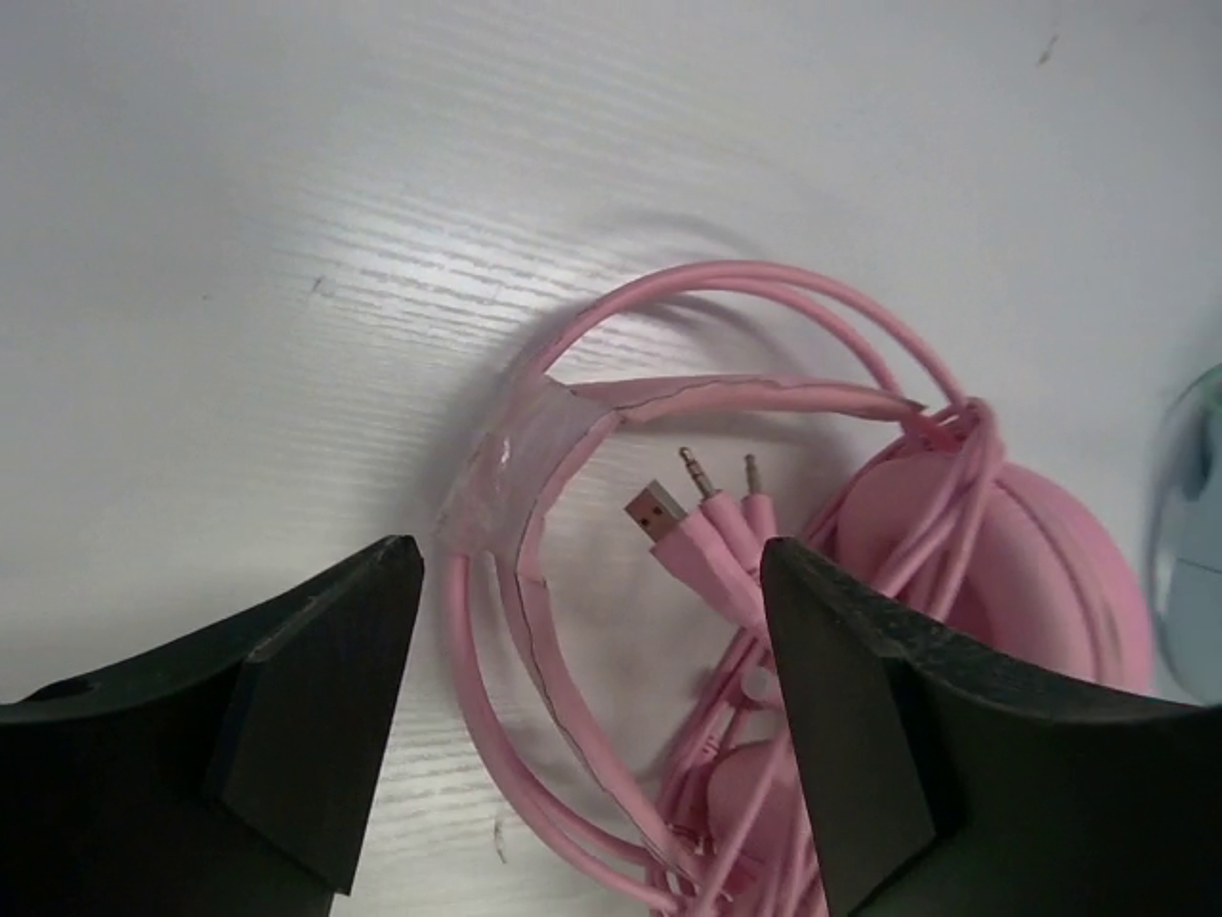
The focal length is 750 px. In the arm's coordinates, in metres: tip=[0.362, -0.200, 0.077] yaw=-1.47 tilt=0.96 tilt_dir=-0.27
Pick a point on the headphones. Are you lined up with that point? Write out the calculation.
Headphones: at (951, 530)
Going straight down, the gripper lands at: (541, 538)
Gap right in the picture: about 0.106 m
Gap up in the picture: about -0.002 m
Picture right, in the arm's axes = (cos(yaw), sin(yaw)) = (cos(-1.47), sin(-1.47)) = (0.101, -0.995)
Picture up, in the arm's axes = (-sin(yaw), cos(yaw)) = (0.995, 0.101)
Move = gap right * picture right + gap up * picture up = 0.106 * (0.101, -0.995) + (-0.002) * (0.995, 0.101) = (0.009, -0.106) m
New position = tip + move = (0.362, -0.200) + (0.009, -0.106) = (0.371, -0.306) m
Length of the move = sqrt(0.009^2 + (-0.106)^2) = 0.106 m
Lined up (within 0.02 m)? 0.106 >= 0.02, so no
